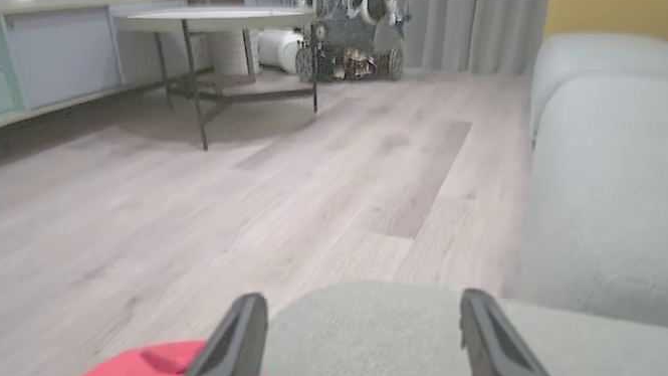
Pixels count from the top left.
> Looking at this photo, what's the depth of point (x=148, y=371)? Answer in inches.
8.0
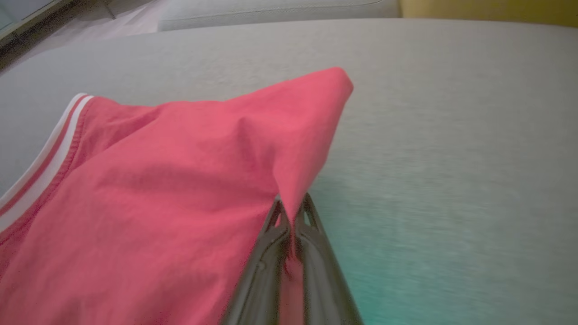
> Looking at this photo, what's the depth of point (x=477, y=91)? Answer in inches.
7.4
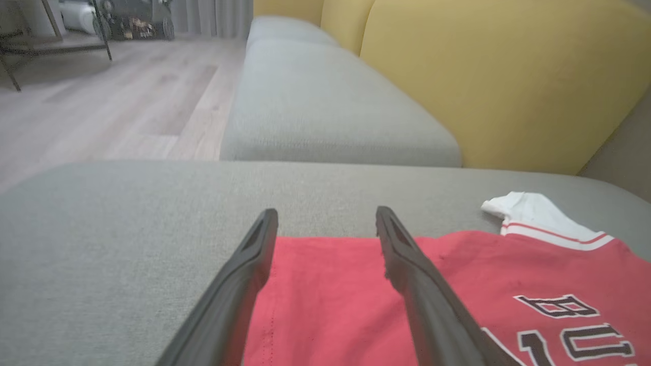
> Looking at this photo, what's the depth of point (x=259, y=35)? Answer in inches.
57.4
